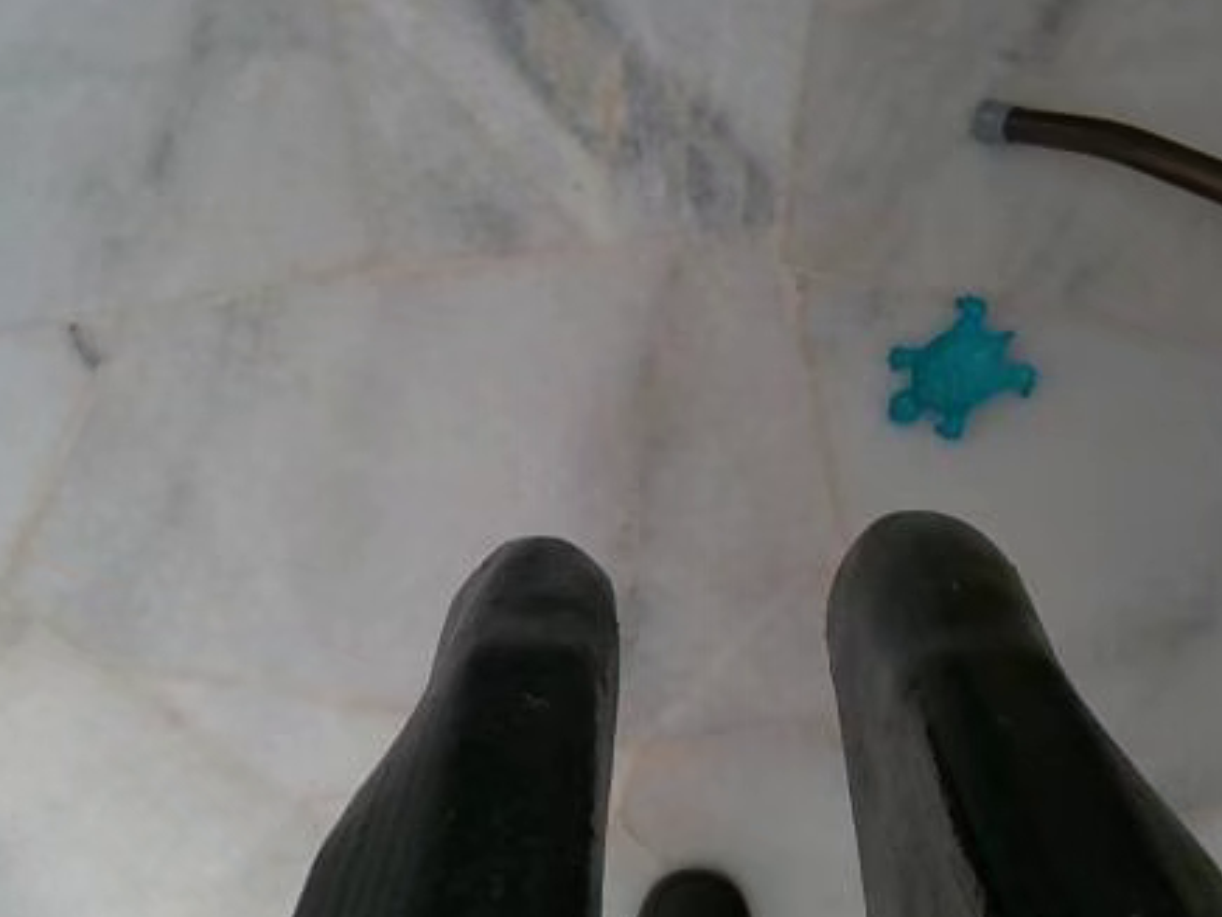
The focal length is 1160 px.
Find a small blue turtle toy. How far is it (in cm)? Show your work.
Position in the image: (962, 365)
Edges: (890, 411), (1014, 335)
Size in pixels = sqrt((1014 - 890)^2 + (411 - 335)^2) = 145 px
Real size: about 9.0 cm
Depth = focal length * real size / size in pixels = 1160 * 9.0 / 145 = 72.0 cm
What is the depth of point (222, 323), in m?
0.69
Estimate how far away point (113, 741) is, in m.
0.65
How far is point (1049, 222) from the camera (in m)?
0.73
